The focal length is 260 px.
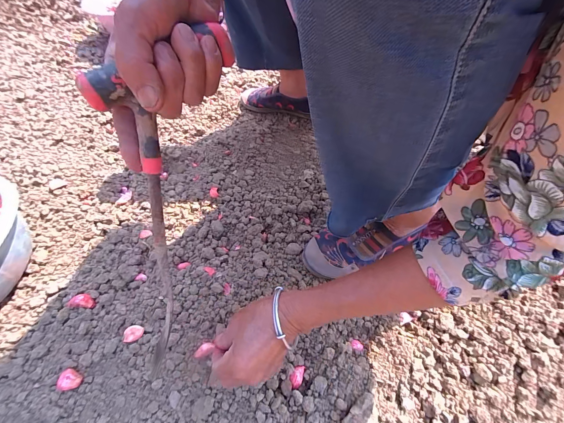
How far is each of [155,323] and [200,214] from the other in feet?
0.662

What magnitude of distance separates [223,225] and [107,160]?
36.9 cm

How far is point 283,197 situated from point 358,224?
237 millimetres

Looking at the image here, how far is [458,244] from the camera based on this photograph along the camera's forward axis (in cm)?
21.7

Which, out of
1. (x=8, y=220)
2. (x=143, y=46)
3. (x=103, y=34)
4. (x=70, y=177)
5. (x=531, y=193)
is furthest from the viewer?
(x=103, y=34)

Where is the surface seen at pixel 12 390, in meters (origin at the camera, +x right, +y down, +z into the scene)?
(-0.376, 0.250, 0.370)

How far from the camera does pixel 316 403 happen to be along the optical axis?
335 mm

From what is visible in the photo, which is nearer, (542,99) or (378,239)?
(542,99)

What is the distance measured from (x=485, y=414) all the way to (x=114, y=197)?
0.697 m

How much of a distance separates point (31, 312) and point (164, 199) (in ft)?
0.911

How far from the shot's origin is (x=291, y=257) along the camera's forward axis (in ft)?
1.481

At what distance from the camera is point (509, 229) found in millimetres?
185

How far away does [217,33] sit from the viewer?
0.211 m

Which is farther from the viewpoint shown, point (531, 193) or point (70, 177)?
point (70, 177)

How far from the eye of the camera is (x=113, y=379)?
1.204 feet

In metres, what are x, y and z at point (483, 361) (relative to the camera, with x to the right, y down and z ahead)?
(0.267, 0.198, 0.351)

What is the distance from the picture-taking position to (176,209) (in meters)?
0.528

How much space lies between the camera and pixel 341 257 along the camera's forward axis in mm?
419

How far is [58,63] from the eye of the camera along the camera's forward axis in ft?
3.104

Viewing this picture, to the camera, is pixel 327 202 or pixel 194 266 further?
pixel 327 202

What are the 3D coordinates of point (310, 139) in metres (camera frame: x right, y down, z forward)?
(0.067, -0.169, 0.623)

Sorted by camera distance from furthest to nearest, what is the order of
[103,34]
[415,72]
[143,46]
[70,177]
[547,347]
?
[103,34], [70,177], [547,347], [143,46], [415,72]

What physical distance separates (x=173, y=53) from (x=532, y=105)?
0.755 feet
